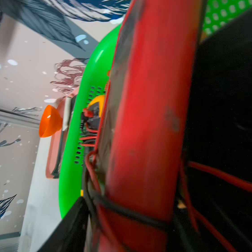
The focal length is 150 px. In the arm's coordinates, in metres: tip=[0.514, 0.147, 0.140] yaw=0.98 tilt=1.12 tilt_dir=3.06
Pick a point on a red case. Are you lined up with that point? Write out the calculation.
Red case: at (151, 100)
Spot straight below the gripper: (123, 203)
Error right in the picture ≈ 0.043 m
Error up in the picture ≈ 0.041 m
Picture right, in the arm's axes = (cos(yaw), sin(yaw)) = (cos(0.98), sin(0.98)) = (0.557, 0.830)
Picture up, in the arm's axes = (-sin(yaw), cos(yaw)) = (-0.830, 0.557)
Move = error right * picture right + error up * picture up = 0.043 * (0.557, 0.830) + 0.041 * (-0.830, 0.557) = (-0.010, 0.059) m
Target = tip + move = (0.514, 0.147) + (-0.010, 0.059) = (0.504, 0.206) m
Length of the move = sqrt((-0.010)^2 + 0.059^2) = 0.060 m
Lined up (within 0.02 m)? 0.060 >= 0.02, so no
